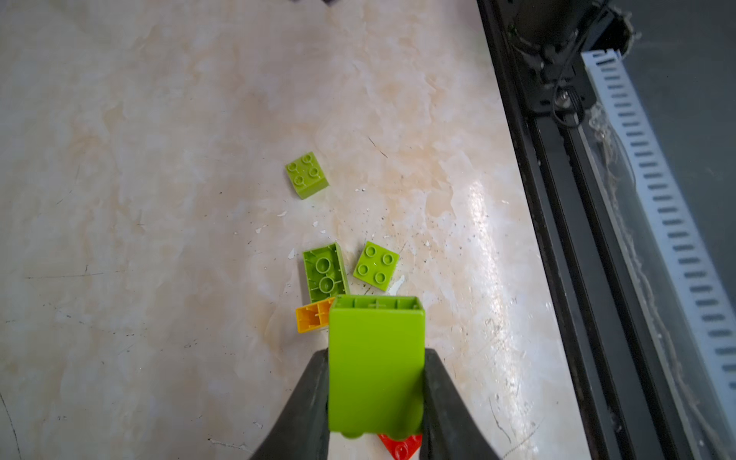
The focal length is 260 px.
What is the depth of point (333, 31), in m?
0.333
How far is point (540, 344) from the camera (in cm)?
21.4
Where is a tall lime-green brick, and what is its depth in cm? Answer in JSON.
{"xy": [305, 173], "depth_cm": 25.4}
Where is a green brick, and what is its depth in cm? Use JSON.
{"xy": [377, 262], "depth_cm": 22.4}
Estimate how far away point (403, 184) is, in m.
0.265
